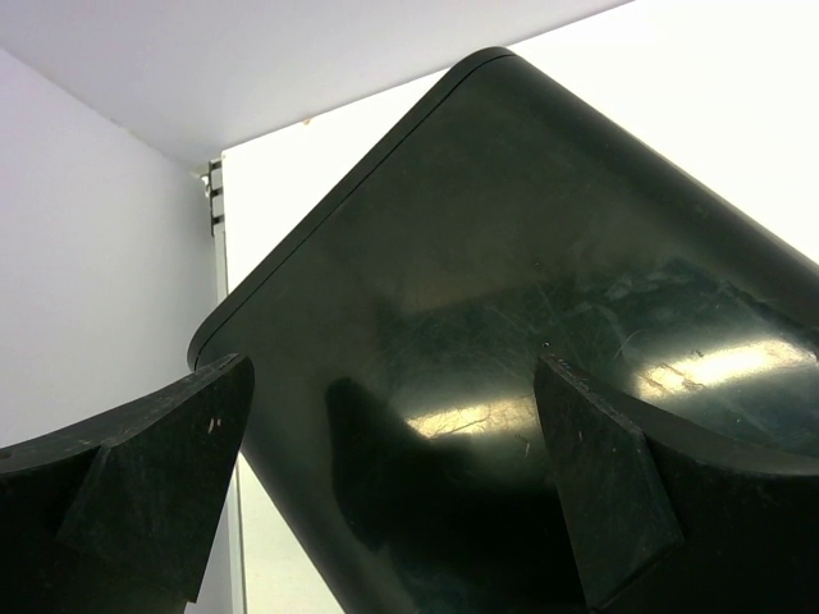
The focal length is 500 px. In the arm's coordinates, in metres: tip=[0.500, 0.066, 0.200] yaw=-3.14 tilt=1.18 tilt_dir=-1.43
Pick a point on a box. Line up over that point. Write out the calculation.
Box: at (512, 294)
Going straight down, the gripper lands at: (411, 376)
Gap right in the picture ≈ 0.035 m
Gap up in the picture ≈ 0.024 m
Picture right, in the arm's axes = (cos(yaw), sin(yaw)) = (cos(-3.14), sin(-3.14)) = (-1.000, -0.002)
Picture up, in the arm's axes = (-sin(yaw), cos(yaw)) = (0.002, -1.000)
Move = gap right × picture right + gap up × picture up = 0.035 × (-1.000, -0.002) + 0.024 × (0.002, -1.000) = (-0.035, -0.024) m
New position = tip + move = (0.500, 0.066) + (-0.035, -0.024) = (0.465, 0.042) m
Distance to move = √((-0.035)² + (-0.024)²) = 0.042 m
Lined up already (within 0.02 m)? 0.042 ≥ 0.02, so no
